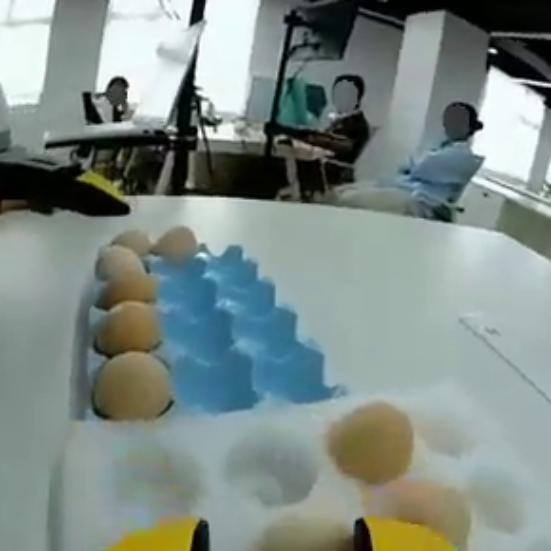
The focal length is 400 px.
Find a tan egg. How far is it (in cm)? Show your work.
Pixel: (373, 437)
Edge pixels: (327, 443), (413, 443)
Apparent size = 413 − 327 = 86 px
True size ≈ 4.1 cm
Distance = focal length × true size / apparent size = 400 × 4.1 / 86 = 19.1 cm
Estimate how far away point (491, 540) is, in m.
0.146
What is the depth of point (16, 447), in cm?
18.2
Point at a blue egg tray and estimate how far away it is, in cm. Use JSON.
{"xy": [232, 348], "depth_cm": 24.1}
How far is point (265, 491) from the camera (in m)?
0.161
